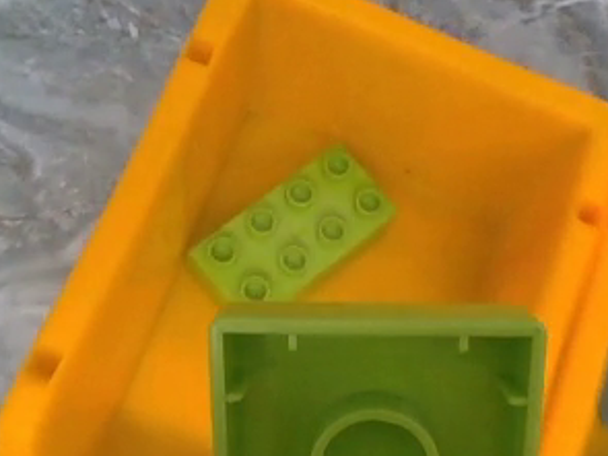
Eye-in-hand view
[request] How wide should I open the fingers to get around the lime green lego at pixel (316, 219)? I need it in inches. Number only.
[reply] 1.2
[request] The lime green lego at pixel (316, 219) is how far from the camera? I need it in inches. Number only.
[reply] 10.3
